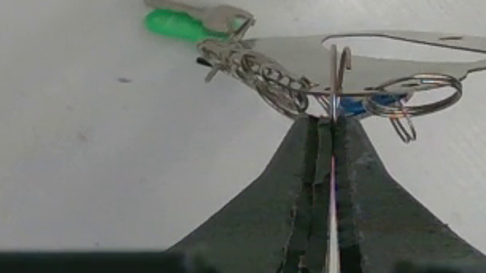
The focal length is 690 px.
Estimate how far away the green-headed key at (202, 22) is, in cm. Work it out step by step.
Actual span ~ 4.7 cm
Opposite edges: (146, 16), (242, 27)
Span in pixels = sqrt((242 - 146)**2 + (27 - 16)**2) = 97 px
Depth = focal length * actual span / span in pixels = 690 * 4.7 / 97 = 33.4 cm
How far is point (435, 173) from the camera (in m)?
0.356
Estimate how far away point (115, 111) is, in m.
0.344
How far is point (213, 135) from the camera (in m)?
0.348
